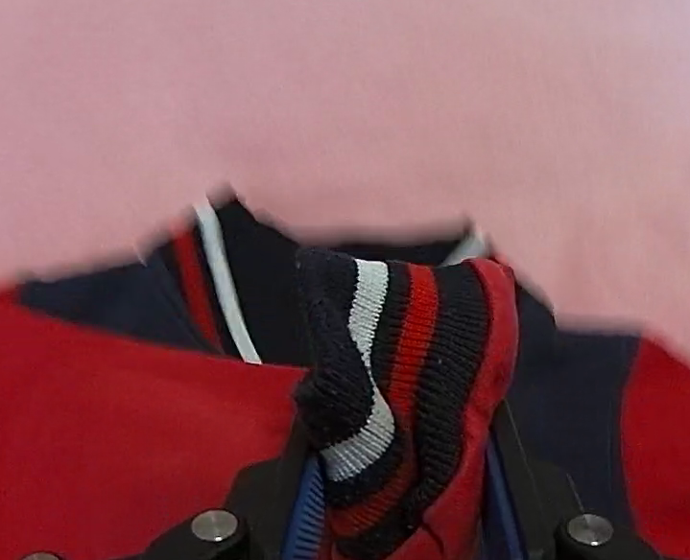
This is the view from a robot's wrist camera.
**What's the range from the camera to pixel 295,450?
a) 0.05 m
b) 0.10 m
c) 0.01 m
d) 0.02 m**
b

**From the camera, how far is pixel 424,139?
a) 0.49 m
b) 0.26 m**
b

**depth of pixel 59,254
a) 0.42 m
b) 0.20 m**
b

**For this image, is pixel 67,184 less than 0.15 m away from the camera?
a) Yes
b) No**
b

